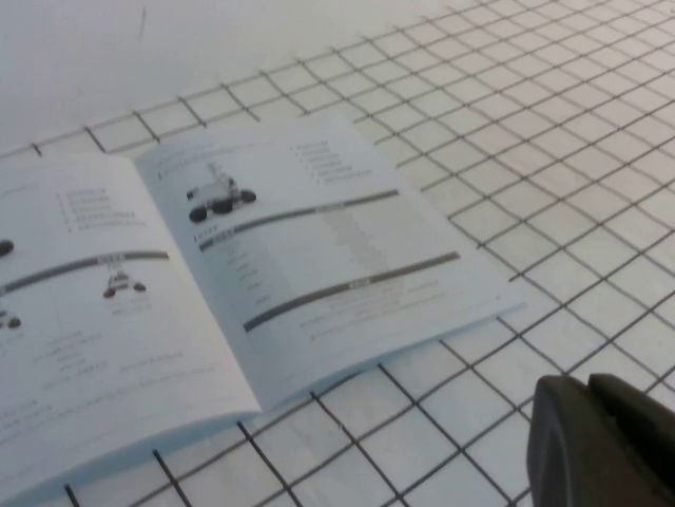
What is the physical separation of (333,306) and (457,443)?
0.403 ft

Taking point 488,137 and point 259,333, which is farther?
point 488,137

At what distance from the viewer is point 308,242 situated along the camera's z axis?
19.20 inches

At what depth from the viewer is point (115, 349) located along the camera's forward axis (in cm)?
38.8

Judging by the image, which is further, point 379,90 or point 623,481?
point 379,90

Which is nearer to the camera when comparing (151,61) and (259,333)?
(259,333)

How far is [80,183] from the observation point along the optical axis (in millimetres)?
500

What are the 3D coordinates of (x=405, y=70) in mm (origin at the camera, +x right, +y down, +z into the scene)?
(77, -205, 683)

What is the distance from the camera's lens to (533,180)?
557 mm

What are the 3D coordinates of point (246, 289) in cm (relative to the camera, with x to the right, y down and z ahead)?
(-6.2, 2.0, 44.9)

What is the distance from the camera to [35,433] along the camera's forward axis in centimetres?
35.2

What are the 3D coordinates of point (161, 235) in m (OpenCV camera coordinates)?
(-0.128, -0.020, 0.477)

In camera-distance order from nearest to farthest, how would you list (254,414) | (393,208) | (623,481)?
(623,481), (254,414), (393,208)

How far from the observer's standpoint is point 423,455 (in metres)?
0.369

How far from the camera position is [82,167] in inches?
20.34

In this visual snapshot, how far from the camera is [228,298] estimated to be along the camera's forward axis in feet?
1.454

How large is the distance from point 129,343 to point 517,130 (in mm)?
411

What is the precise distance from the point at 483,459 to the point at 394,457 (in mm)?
51

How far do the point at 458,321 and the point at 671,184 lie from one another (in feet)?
0.866

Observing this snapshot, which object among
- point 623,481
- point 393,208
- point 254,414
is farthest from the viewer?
point 393,208

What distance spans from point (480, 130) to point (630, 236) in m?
0.173

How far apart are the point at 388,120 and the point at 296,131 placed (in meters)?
0.091

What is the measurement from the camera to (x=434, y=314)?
1.450 ft
